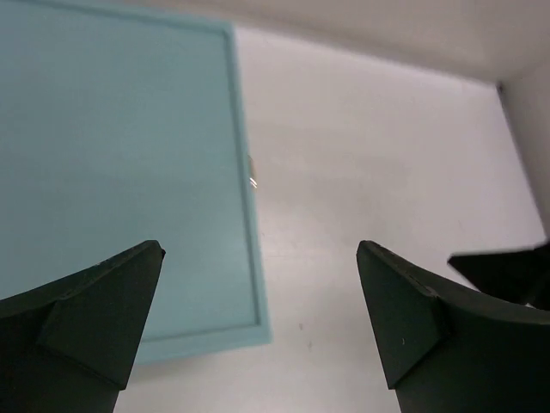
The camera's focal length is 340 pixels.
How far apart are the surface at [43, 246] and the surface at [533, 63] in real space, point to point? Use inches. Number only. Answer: 38.4
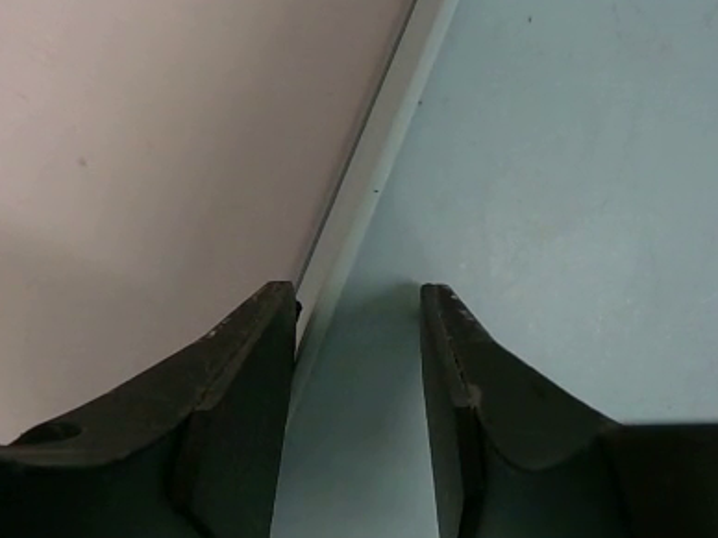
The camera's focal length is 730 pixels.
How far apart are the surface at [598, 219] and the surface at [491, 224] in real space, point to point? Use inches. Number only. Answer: 1.0
